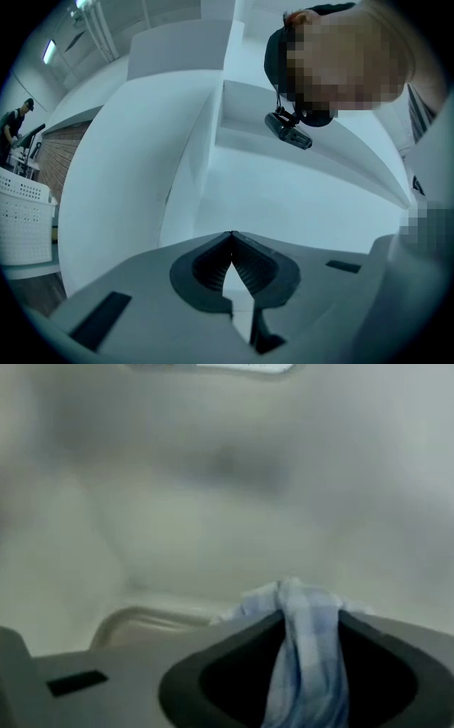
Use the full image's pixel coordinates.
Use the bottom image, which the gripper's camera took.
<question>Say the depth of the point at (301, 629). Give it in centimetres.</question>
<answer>10.2 centimetres.</answer>
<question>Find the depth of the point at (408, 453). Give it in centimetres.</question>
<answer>17.5 centimetres.</answer>
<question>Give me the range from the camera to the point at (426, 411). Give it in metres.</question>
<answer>0.143 metres.</answer>
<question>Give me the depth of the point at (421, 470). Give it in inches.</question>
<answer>6.9 inches.</answer>
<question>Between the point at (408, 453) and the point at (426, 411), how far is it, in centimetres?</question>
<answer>5.7 centimetres.</answer>
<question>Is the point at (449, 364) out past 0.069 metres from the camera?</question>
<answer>Yes.</answer>
